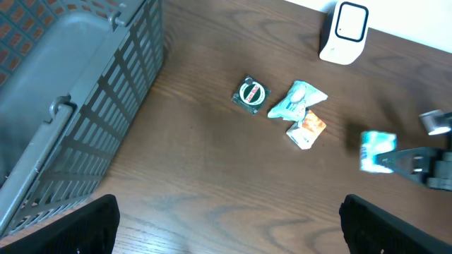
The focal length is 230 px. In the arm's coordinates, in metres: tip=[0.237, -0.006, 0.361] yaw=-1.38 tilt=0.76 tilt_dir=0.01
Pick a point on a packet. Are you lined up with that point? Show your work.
Packet: pixel (305, 95)
Spot straight below the gripper: (194, 198)
Gap right in the image ≈ 0.225 m
Gap up in the image ≈ 0.214 m
Image right, in the arm's axes = (cos(yaw), sin(yaw)) = (cos(-1.38), sin(-1.38)) = (0.190, -0.982)
Image up, in the arm's axes = (-sin(yaw), cos(yaw)) = (0.982, 0.190)
Move = gap right · image right + gap up · image up = 0.225 · (0.190, -0.982) + 0.214 · (0.982, 0.190) = (0.253, -0.180) m
New position = tip + move = (0.237, -0.006) + (0.253, -0.180) = (0.490, -0.186) m
Distance to move = √(0.253² + (-0.180)²) = 0.310 m
Lined up (within 0.02 m)? 0.310 ≥ 0.02, so no
